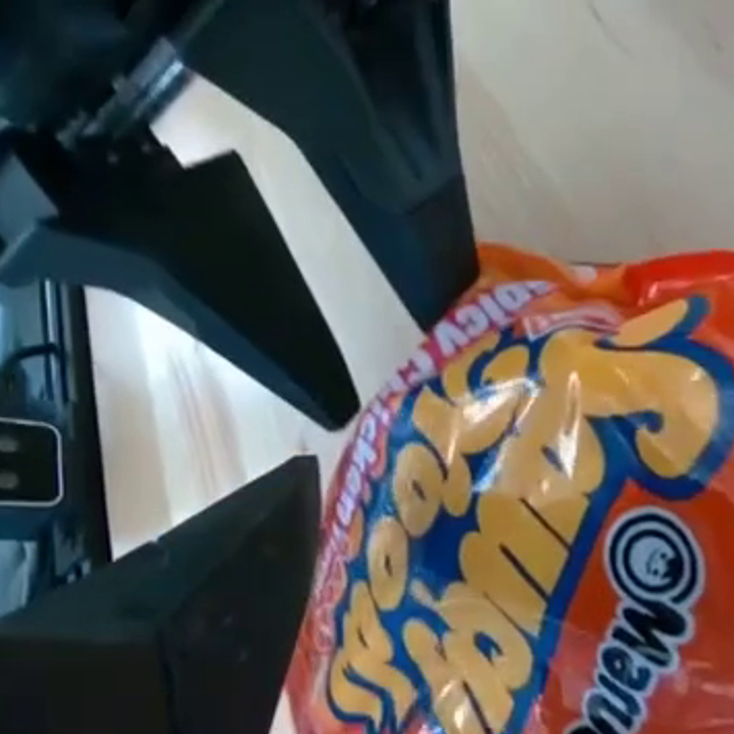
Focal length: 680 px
The horizontal and vertical correction to target the red-orange Maruchan packet at (627, 453) is 1.1 cm to the right and 1.9 cm up.
